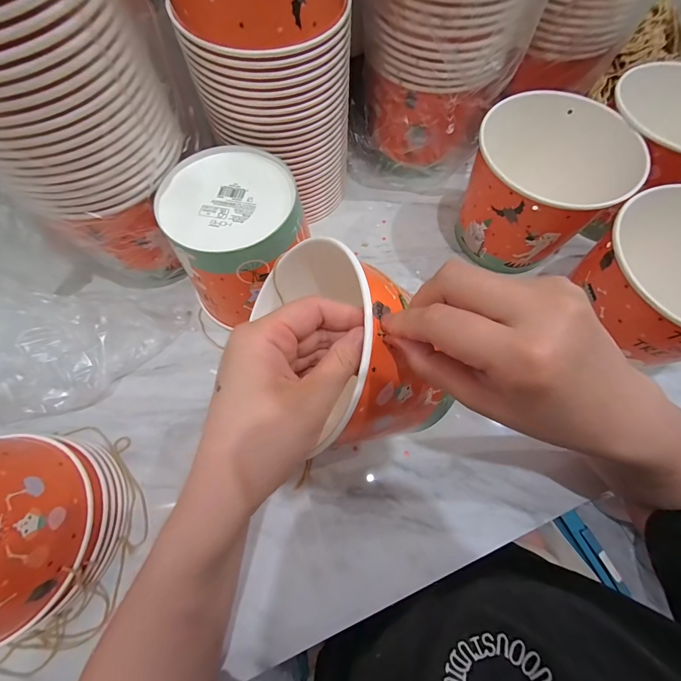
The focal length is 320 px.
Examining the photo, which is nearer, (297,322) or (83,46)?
(297,322)

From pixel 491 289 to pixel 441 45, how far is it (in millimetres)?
315

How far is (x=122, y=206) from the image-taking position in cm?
29.0

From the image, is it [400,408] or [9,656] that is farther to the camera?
[9,656]

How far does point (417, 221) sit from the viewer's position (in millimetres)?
453

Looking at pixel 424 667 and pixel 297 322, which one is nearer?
pixel 297 322

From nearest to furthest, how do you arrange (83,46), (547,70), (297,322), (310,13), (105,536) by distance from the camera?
(297,322) < (83,46) < (310,13) < (105,536) < (547,70)

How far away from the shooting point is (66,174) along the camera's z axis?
25.5cm

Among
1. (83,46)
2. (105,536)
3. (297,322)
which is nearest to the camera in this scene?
(297,322)

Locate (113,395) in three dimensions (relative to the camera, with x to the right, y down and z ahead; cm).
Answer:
(-25.7, 6.2, 36.9)

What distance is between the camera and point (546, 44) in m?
0.374

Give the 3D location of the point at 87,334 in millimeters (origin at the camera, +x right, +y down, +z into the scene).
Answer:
(-285, -7, 366)

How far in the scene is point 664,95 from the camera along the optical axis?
0.415m

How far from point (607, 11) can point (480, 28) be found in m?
0.177

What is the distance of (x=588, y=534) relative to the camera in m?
0.579

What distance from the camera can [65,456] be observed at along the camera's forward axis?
29.3 centimetres

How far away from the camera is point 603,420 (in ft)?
0.491

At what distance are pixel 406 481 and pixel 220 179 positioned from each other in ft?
1.174

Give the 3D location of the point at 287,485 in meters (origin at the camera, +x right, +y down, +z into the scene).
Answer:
(-0.054, 0.148, 0.331)

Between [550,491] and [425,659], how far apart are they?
0.643ft

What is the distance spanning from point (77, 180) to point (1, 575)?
11.42 inches

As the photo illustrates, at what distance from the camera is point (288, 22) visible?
259 mm

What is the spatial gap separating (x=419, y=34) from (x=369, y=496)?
46.0 cm
